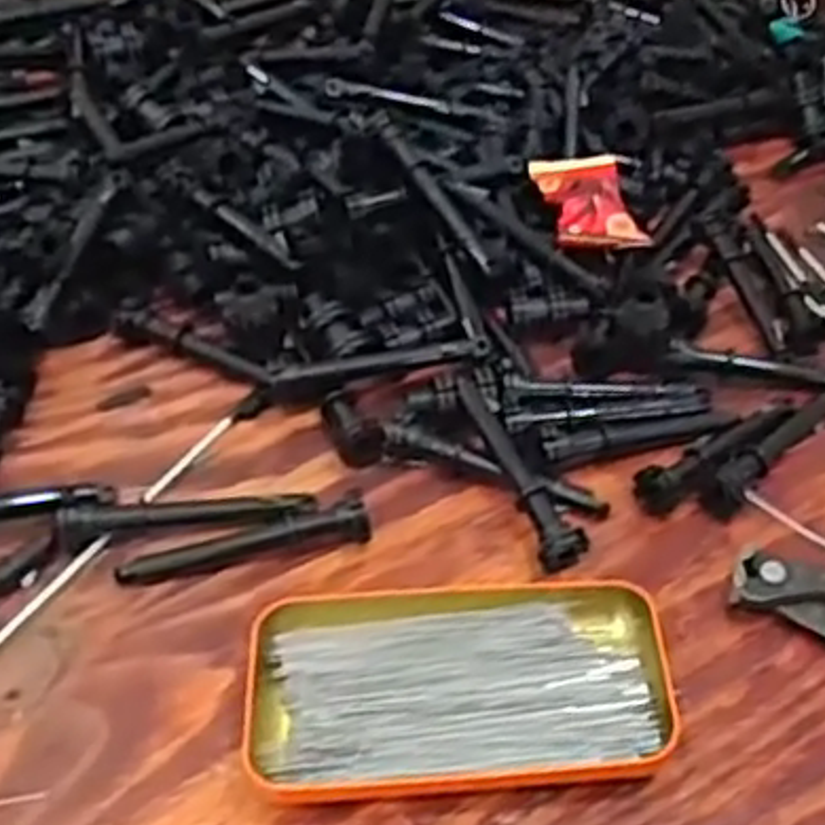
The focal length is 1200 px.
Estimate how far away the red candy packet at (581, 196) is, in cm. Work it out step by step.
Opposite edges: (528, 163), (650, 242)
Actual size ~ 7.2 cm
Apparent size = sqrt((650 - 528)**2 + (242 - 163)**2) = 145 px
Depth = focal length * actual size / apparent size = 1200 * 7.2 / 145 = 59.6 cm
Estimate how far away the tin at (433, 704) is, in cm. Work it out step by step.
Opposite edges: (242, 710), (671, 677)
Actual size ~ 15.0 cm
Apparent size = sqrt((671 - 242)**2 + (710 - 677)**2) = 430 px
Depth = focal length * actual size / apparent size = 1200 * 15.0 / 430 = 41.9 cm
